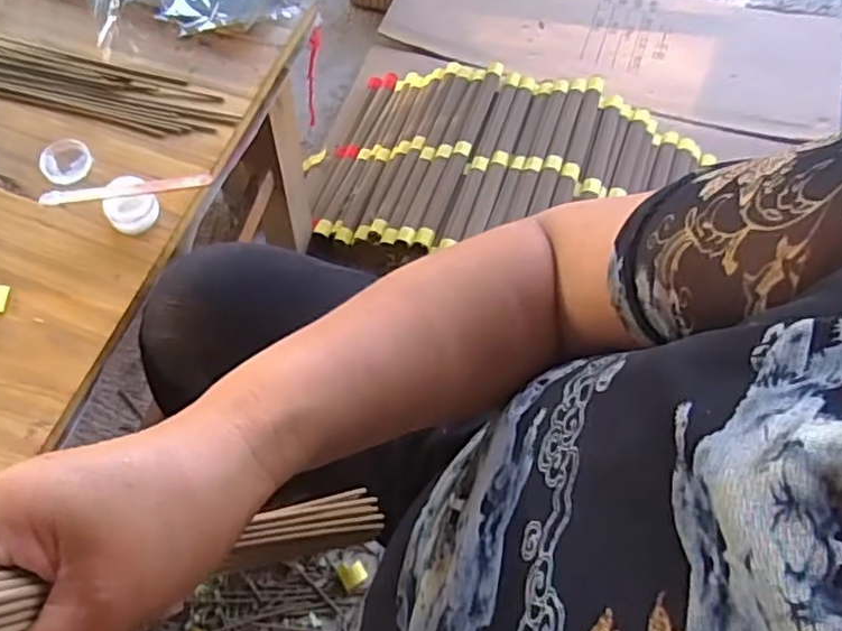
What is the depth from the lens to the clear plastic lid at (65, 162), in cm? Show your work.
Opposite edges: (38, 162), (93, 162)
True size parallel to the image plane ≈ 4.3 cm
Size in pixels = 93 - 38 = 55 px
Focal length ≈ 670 px
Depth = focal length * true size / size in pixels = 670 * 4.3 / 55 = 52.4 cm
